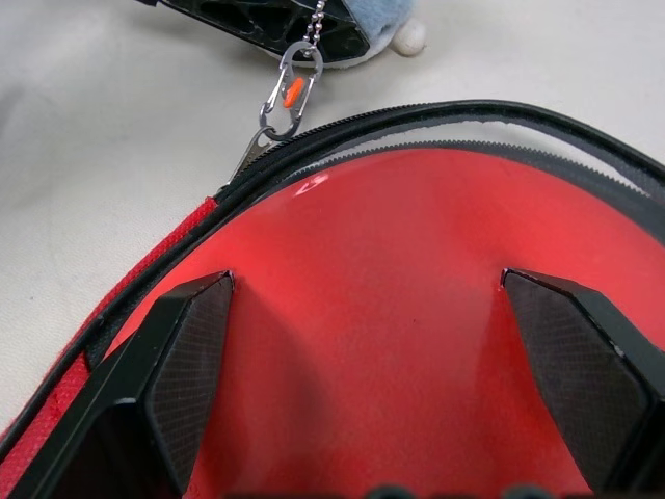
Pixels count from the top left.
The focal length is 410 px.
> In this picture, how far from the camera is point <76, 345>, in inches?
Point <76, 345> sits about 3.9 inches away.
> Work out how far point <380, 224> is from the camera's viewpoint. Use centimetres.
11.0 centimetres from the camera.
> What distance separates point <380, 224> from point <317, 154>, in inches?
I get 1.3 inches.
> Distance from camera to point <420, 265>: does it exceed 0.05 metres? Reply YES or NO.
YES
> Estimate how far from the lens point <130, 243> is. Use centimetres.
It's roughly 13.1 centimetres from the lens.
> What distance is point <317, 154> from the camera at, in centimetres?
It's roughly 12.7 centimetres from the lens.
